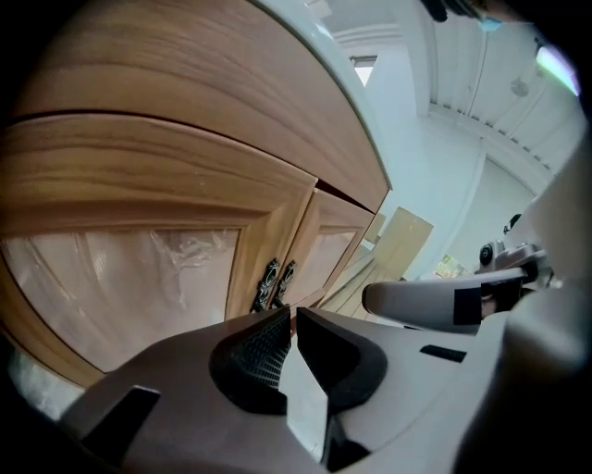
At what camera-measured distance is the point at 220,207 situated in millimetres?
70

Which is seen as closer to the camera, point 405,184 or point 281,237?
point 281,237

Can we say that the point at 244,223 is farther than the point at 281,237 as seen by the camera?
No

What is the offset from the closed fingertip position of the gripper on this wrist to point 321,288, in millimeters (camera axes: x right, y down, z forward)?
(65, 81, 248)

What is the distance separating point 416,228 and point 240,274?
91.50 inches

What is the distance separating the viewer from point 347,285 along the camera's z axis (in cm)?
101.2

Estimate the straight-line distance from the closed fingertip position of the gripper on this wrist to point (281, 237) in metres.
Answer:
0.058

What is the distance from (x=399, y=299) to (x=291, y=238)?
0.317 ft

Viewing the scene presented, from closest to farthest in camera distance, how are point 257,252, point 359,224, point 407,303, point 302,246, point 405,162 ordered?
point 407,303
point 257,252
point 302,246
point 359,224
point 405,162

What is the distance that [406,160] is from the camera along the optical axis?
62.76 inches

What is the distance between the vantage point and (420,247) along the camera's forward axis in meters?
1.564

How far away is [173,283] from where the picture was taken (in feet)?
0.239

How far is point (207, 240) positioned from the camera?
76 mm

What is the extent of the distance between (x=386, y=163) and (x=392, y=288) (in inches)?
7.98

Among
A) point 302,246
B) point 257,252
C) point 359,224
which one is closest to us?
point 257,252

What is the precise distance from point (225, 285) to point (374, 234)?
228.4 cm

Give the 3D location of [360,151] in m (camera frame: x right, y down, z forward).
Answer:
(0.070, -0.092, 0.126)

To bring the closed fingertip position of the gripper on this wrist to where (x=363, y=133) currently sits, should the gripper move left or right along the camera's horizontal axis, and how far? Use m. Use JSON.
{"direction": "right", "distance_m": 0.062}

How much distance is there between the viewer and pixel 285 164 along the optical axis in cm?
8.0

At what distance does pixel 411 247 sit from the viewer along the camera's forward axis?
5.401ft

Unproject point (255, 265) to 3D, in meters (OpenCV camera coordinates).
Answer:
(-0.034, 0.024, 0.121)

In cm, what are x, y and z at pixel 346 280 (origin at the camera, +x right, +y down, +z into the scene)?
(36.0, 29.6, 90.9)

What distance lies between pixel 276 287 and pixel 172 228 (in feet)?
0.415

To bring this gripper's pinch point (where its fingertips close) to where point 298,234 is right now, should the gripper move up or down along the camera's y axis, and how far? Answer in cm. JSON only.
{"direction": "up", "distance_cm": 5.7}

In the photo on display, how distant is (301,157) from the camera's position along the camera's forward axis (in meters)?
0.085

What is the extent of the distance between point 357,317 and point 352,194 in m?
0.851

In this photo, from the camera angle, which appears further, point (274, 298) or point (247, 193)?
point (274, 298)
